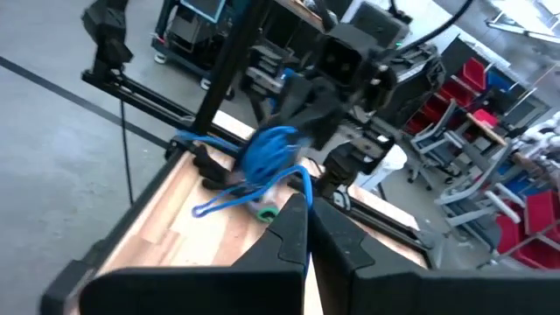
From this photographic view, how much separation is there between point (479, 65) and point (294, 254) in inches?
209.07

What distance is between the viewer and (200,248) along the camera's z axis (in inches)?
18.58

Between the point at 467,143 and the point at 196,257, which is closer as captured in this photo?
the point at 196,257

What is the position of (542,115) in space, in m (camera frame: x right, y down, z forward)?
(4.057, -0.681, 4.347)

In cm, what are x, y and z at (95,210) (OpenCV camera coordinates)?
(-80.0, 22.2, 120.9)

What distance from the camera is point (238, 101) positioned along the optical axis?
2620mm

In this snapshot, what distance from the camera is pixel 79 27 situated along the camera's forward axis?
7.088 feet

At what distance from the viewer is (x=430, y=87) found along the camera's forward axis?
0.57 m

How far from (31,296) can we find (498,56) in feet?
20.02

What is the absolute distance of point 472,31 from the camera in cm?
463.3

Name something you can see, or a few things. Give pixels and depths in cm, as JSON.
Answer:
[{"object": "wound mass", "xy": [269, 149], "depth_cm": 19.3}]

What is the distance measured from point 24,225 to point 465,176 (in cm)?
422.7

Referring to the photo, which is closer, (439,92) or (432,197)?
(432,197)

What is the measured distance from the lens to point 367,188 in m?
2.05

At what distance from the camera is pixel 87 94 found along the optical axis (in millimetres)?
1688

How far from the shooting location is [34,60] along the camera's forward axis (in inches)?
65.68

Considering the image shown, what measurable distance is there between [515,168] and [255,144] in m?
3.67

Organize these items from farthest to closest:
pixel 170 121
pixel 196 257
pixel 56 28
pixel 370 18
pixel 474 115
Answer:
pixel 474 115 → pixel 56 28 → pixel 170 121 → pixel 196 257 → pixel 370 18
